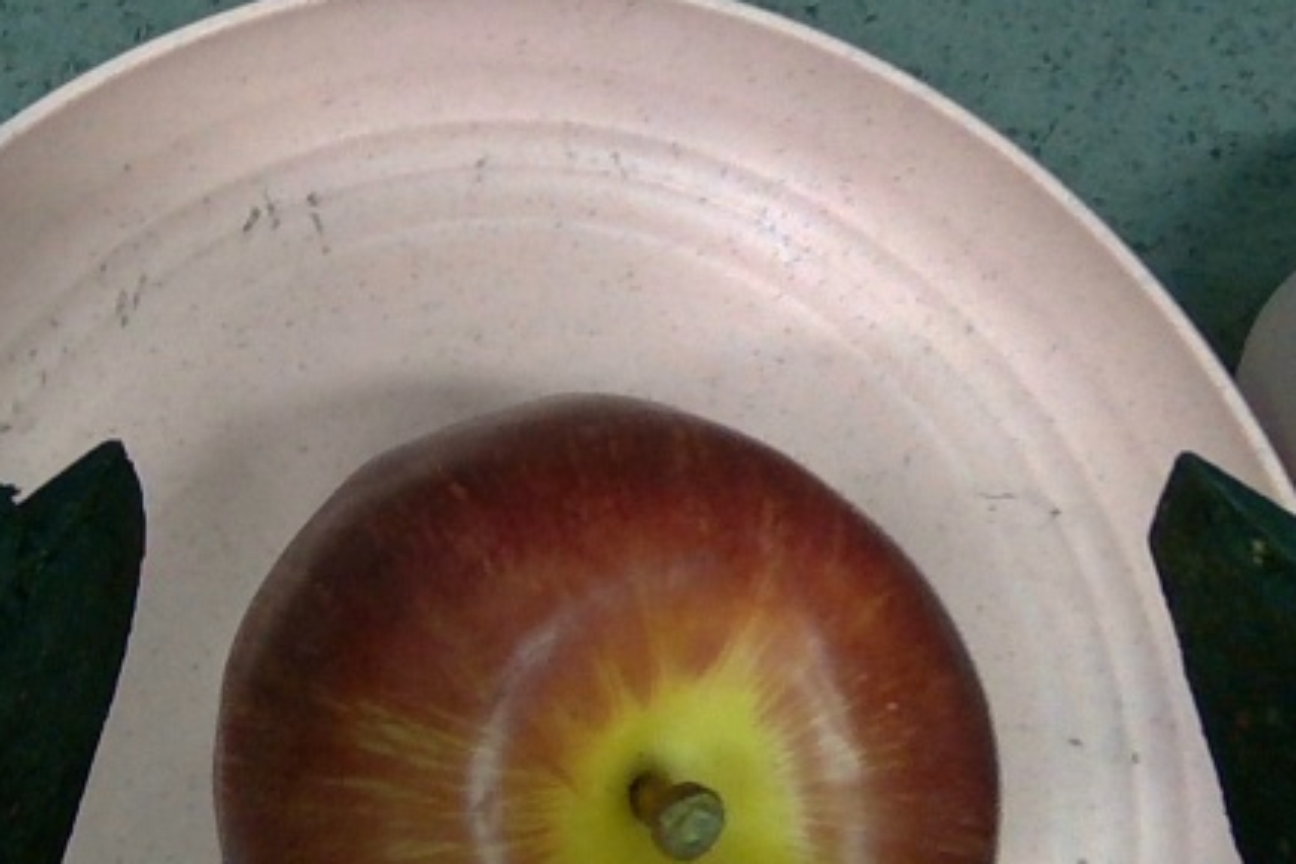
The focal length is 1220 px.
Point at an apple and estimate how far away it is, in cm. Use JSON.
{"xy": [597, 704], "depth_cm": 10.1}
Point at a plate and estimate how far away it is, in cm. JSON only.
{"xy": [348, 217], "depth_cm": 18.8}
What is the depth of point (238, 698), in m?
0.109
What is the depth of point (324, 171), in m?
0.187
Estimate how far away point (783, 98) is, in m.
0.191
